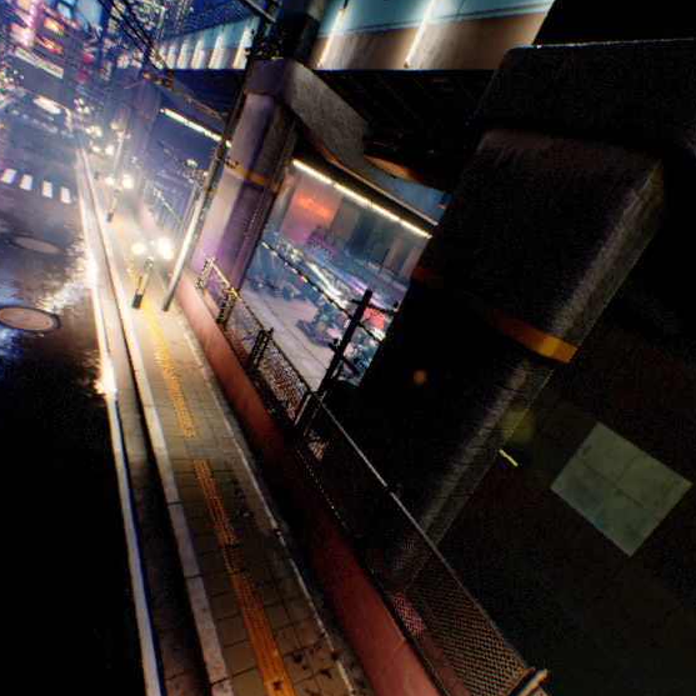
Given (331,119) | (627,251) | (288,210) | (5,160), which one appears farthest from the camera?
(288,210)

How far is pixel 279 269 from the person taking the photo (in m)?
53.4

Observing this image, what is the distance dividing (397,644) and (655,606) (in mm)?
11393

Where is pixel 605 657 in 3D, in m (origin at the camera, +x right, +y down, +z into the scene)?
(8.14, 9.78, 12.30)

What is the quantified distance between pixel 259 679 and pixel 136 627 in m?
1.65

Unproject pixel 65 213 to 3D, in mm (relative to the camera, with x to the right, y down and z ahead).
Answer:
(-12797, -6144, 18711)

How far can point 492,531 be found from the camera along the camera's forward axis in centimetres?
1574

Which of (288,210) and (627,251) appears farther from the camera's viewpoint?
(288,210)

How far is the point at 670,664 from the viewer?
11125mm

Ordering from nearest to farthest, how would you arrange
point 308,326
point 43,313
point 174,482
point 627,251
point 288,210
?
1. point 627,251
2. point 174,482
3. point 43,313
4. point 308,326
5. point 288,210

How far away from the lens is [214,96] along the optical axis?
1365 inches

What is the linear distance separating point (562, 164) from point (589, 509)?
1204cm

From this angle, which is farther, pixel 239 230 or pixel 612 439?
pixel 239 230

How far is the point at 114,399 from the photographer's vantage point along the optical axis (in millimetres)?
8739

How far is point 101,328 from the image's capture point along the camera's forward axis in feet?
36.5

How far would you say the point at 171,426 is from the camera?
8410 millimetres

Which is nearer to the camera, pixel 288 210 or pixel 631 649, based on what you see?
pixel 631 649

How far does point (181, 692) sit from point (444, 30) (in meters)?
13.6

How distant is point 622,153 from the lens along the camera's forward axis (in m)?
5.51

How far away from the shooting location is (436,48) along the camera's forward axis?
32.5ft

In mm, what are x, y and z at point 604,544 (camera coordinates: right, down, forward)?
(8440, 6446, 12819)

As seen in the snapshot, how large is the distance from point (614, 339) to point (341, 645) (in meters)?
13.0

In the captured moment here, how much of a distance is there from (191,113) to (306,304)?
2238cm
